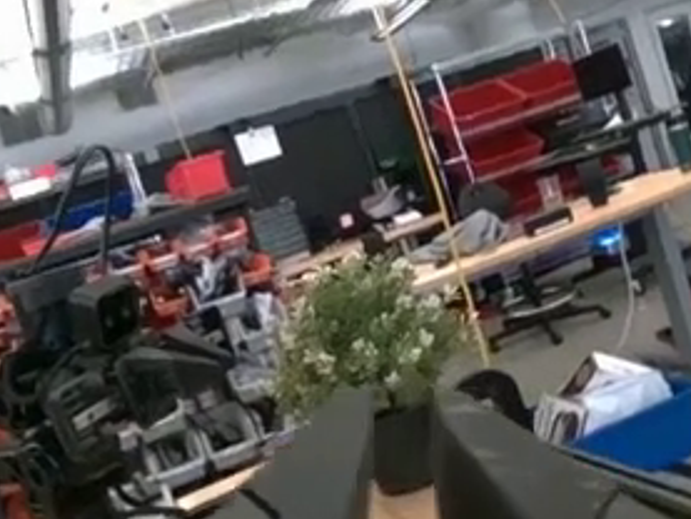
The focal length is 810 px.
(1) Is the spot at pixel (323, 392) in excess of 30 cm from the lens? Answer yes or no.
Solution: yes
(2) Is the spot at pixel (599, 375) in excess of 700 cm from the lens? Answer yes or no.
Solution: no
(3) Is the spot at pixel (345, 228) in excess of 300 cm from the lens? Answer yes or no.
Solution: yes
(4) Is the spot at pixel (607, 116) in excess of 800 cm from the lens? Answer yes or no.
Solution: no
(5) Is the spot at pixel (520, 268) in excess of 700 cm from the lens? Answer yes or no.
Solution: no
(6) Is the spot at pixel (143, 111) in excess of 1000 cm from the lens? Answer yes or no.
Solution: no
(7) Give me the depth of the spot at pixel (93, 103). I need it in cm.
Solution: 523 cm
